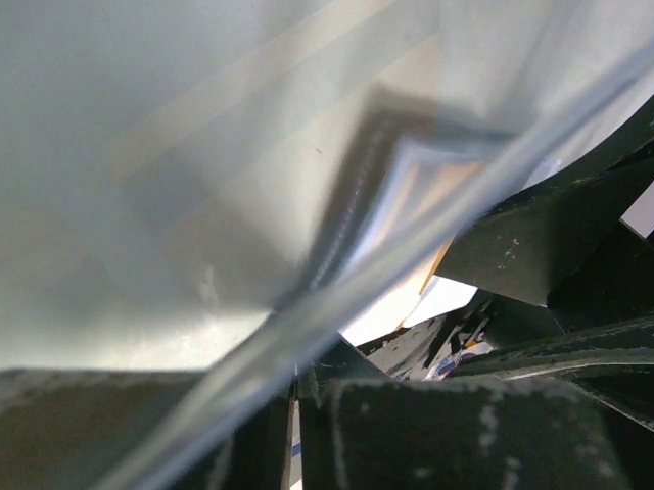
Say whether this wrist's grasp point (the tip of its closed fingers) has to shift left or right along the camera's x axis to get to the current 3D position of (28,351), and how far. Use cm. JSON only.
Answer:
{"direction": "left", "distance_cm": 4.9}

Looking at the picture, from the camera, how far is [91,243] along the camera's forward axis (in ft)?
0.26

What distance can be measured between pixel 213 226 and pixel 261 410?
0.07m

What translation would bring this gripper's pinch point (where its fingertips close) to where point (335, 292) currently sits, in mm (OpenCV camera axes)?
(13, -1, 21)

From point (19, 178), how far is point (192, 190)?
0.03 metres

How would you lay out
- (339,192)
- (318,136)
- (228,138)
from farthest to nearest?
1. (339,192)
2. (318,136)
3. (228,138)

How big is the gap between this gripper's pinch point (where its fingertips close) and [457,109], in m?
0.09

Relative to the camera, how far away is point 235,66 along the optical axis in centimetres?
8.1

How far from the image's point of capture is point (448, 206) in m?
0.19

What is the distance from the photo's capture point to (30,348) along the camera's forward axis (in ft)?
0.28

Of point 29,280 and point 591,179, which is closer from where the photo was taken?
point 29,280

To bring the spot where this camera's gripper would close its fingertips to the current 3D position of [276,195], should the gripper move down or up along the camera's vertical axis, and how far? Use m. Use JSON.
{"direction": "up", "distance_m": 0.032}

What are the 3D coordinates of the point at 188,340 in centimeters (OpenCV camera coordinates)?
(-3.9, 2.7, 12.1)

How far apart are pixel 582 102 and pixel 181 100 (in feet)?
0.87

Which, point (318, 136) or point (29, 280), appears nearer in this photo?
point (29, 280)

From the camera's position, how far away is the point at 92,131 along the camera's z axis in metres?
0.07

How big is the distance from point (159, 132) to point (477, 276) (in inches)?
6.07

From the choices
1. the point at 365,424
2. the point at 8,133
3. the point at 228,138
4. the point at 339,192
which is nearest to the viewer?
the point at 365,424

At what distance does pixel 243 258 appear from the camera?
0.12 m

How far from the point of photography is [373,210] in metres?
0.15

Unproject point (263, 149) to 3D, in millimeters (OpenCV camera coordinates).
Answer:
(-15, -22, 99)

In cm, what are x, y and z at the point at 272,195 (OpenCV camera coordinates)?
(-1.4, -1.3, 11.1)

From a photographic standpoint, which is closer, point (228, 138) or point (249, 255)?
point (228, 138)

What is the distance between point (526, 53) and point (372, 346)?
0.16m

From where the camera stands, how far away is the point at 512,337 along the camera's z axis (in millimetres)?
393

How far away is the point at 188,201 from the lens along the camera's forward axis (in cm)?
9.2

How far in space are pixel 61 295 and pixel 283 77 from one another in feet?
0.20
